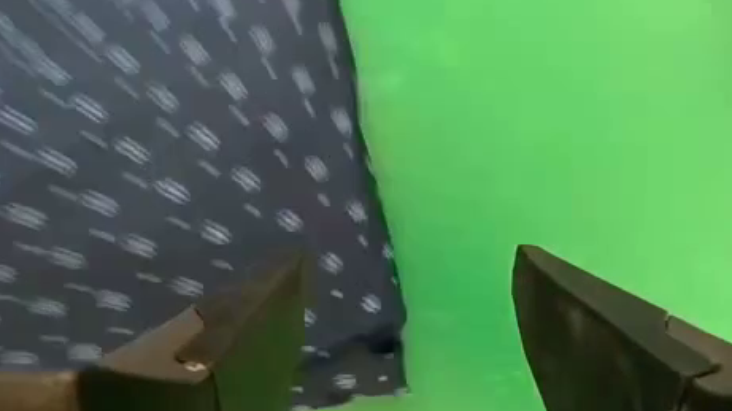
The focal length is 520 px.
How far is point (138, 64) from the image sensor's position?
0.485ft

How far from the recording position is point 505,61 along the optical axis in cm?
17.0

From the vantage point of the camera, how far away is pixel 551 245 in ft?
0.55

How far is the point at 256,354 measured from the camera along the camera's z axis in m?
0.07

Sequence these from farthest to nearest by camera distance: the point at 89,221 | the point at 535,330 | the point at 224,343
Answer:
the point at 89,221
the point at 535,330
the point at 224,343

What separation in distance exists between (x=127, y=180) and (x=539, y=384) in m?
0.12

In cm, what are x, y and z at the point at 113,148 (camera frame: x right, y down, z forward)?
(-7.3, -1.7, 14.6)

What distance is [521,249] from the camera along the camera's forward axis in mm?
103

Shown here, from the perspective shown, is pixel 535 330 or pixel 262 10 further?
pixel 262 10

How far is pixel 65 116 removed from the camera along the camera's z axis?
0.14 m

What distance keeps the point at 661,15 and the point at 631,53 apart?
1.8cm

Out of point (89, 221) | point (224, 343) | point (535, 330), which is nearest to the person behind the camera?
point (224, 343)

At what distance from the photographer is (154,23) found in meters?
0.15

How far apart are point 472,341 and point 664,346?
102mm

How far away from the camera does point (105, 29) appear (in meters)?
0.15

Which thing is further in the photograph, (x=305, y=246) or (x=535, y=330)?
(x=305, y=246)

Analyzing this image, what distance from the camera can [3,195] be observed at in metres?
0.14

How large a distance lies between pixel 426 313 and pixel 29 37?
0.14 m

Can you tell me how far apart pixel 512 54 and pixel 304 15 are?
2.76 inches

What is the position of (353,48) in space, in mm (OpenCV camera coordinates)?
(-4, -48, 156)

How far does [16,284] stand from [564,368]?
0.14 m

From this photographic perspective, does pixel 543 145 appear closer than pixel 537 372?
No

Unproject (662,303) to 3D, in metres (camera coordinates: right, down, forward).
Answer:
(0.095, 0.031, 0.169)
